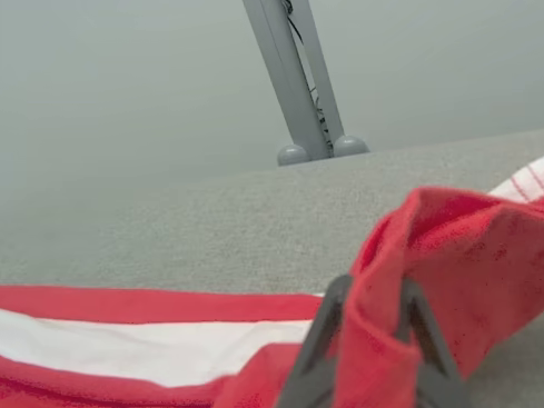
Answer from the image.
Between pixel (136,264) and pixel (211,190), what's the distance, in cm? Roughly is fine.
8
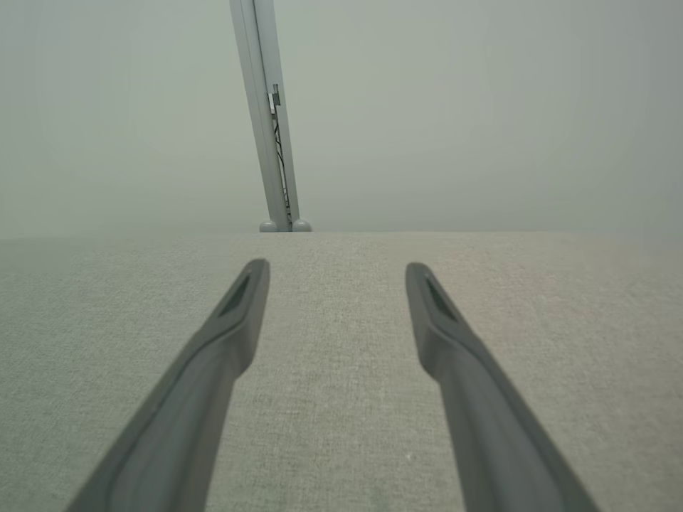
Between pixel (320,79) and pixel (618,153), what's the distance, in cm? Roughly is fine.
52
